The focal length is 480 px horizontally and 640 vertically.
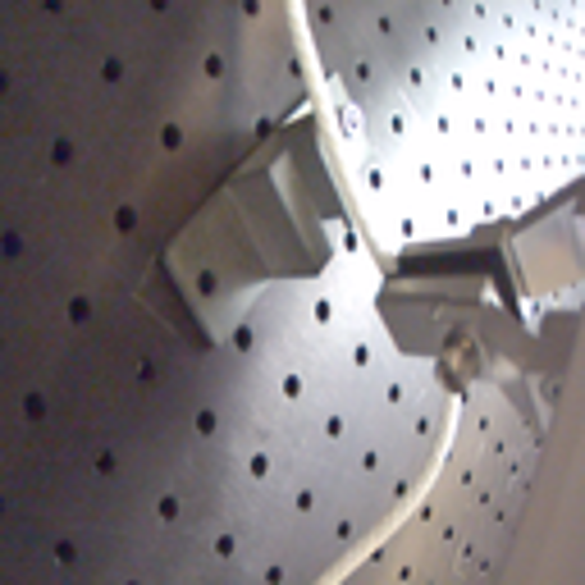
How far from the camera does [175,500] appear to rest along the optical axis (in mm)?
145

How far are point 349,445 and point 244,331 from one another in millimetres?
58

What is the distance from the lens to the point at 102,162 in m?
0.129

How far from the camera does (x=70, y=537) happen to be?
0.123 meters

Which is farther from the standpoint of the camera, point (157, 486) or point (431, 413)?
point (431, 413)

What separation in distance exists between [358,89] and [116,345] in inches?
4.74

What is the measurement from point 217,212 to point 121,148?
33mm

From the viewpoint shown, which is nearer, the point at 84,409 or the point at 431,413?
the point at 84,409

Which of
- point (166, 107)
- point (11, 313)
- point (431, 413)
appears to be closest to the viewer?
point (11, 313)

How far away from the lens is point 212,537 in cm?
15.1

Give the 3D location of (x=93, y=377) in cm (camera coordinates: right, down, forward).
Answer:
(-5.8, 1.7, 12.8)

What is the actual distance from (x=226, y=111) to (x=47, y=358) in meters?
0.081

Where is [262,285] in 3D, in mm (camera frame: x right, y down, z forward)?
(-11, -3, 158)

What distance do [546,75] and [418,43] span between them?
15.3 centimetres

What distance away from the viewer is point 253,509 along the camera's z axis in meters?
0.161

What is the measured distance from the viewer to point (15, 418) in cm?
11.5

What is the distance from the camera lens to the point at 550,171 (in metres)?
0.299

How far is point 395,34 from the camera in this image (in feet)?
0.659

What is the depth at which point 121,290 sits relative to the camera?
13.3 cm

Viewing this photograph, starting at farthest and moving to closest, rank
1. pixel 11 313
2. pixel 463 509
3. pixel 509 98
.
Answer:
1. pixel 509 98
2. pixel 463 509
3. pixel 11 313

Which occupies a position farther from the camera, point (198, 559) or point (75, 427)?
point (198, 559)

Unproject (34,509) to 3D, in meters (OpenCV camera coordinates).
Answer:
(-0.074, 0.045, 0.117)

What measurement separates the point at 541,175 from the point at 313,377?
211 millimetres
